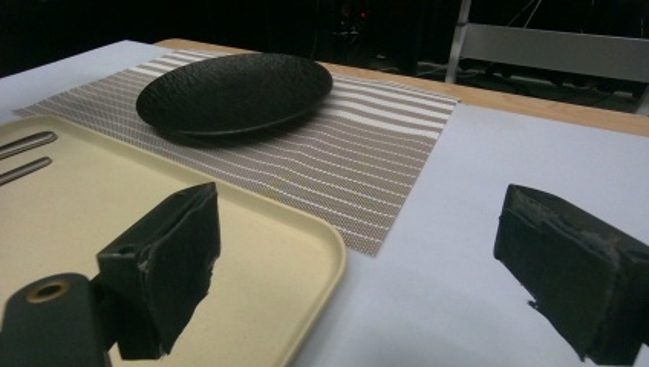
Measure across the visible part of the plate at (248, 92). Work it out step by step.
Real size ≈ 20.3 cm
Opposite edges: (136, 106), (331, 82)
Size in the image = √((331 - 136)² + (106 - 82)²) = 196 px
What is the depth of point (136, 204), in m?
0.248
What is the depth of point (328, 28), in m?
1.588
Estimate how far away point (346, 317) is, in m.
0.178
